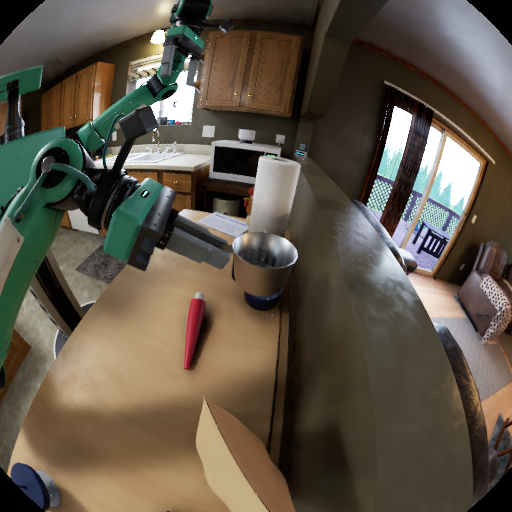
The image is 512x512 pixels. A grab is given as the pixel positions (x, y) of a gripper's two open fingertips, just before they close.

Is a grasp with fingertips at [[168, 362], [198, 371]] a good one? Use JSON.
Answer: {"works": false, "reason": "off_balance"}

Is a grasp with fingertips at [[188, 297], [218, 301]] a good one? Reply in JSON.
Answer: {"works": false, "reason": "off_balance"}

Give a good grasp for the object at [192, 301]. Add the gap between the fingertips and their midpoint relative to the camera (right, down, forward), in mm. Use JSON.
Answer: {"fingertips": [[181, 328], [206, 332]], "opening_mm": 47, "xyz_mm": [-115, 138, 341]}

